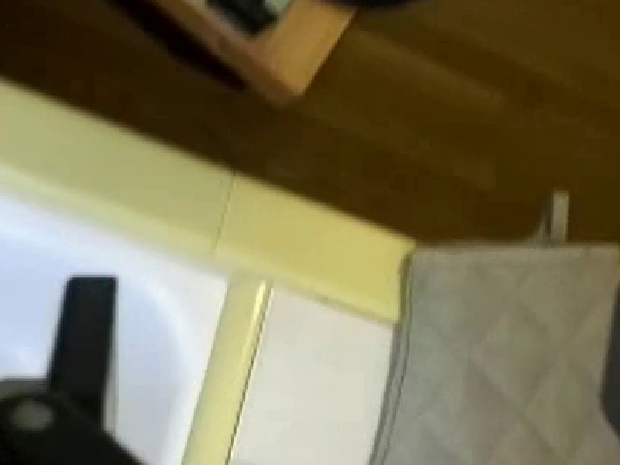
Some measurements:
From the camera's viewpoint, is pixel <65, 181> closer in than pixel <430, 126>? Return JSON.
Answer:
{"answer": true}
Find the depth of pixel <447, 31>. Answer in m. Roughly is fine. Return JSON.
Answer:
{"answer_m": 2.0}
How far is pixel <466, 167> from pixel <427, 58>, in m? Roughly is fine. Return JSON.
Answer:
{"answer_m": 0.2}
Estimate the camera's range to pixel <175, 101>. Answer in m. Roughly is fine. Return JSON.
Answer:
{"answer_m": 1.7}
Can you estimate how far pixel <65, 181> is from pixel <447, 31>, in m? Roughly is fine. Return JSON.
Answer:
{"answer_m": 1.4}
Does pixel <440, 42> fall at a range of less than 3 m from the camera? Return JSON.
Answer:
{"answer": true}
